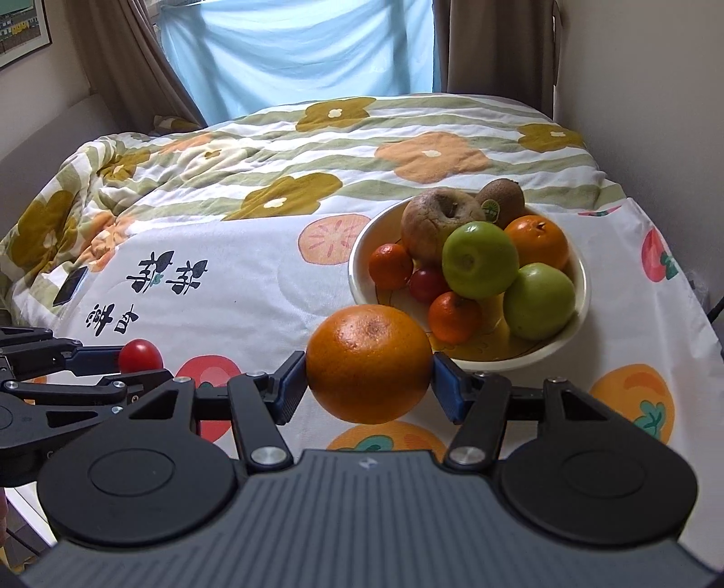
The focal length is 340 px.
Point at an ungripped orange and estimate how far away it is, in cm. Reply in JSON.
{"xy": [368, 356], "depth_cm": 11.8}
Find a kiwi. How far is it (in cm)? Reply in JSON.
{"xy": [501, 199], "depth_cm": 27.7}
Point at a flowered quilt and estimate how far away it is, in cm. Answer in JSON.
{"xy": [335, 156], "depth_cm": 82.9}
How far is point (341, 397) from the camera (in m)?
0.118
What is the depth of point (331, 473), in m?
0.052
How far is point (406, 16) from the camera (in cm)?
113.6
